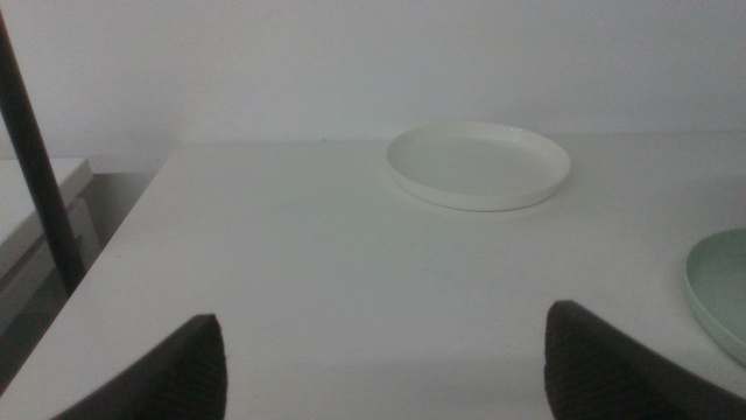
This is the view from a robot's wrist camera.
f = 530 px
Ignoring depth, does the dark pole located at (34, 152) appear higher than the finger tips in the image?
yes
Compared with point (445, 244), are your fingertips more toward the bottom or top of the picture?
bottom
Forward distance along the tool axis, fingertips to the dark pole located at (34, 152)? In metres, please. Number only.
0.290
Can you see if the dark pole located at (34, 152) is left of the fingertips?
yes
